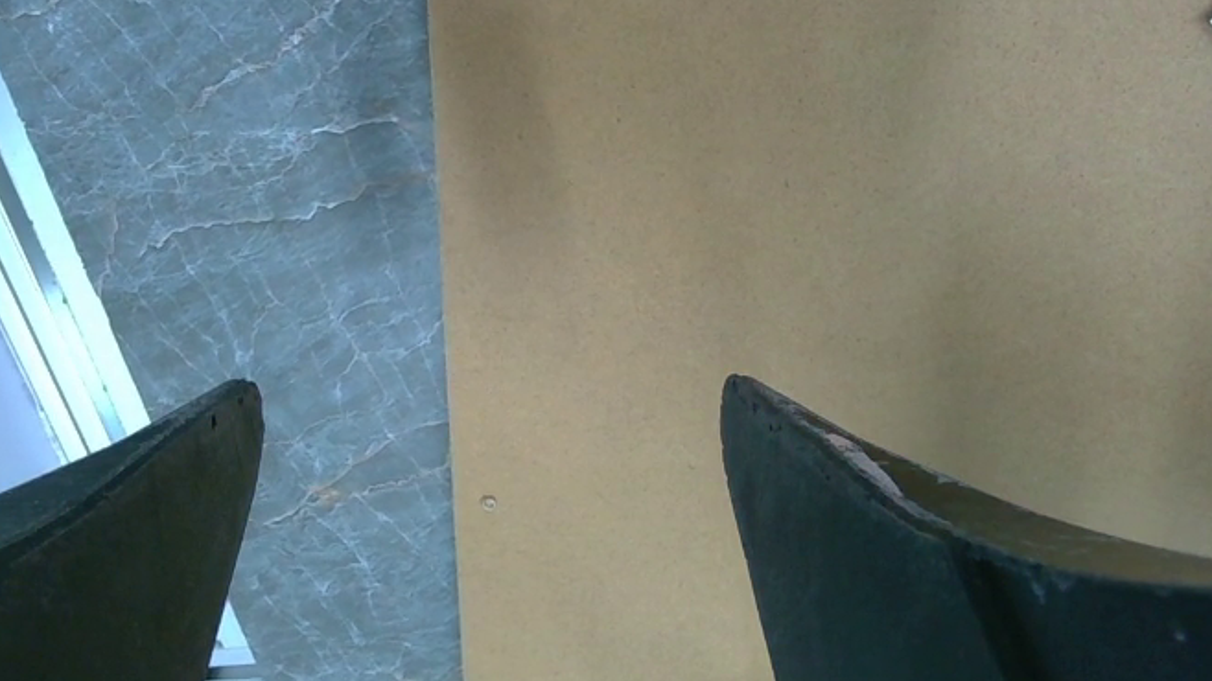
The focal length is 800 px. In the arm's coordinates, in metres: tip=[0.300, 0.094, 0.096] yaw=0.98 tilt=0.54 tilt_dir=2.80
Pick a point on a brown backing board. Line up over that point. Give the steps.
Brown backing board: at (850, 105)
Spot straight below the gripper: (531, 254)
Offset right in the image ≈ 0.081 m
Offset up in the image ≈ 0.043 m
Image right, in the arm's axes = (cos(yaw), sin(yaw)) = (cos(0.98), sin(0.98)) = (0.557, 0.830)
Image up, in the arm's axes = (-sin(yaw), cos(yaw)) = (-0.830, 0.557)
Move = offset right × image right + offset up × image up = 0.081 × (0.557, 0.830) + 0.043 × (-0.830, 0.557) = (0.009, 0.091) m
Goal = tip + move = (0.300, 0.094) + (0.009, 0.091) = (0.309, 0.185) m
Length of the move = √(0.009² + 0.091²) = 0.091 m
Lined up to begin with (within 0.02 m)? 0.091 ≥ 0.02, so no
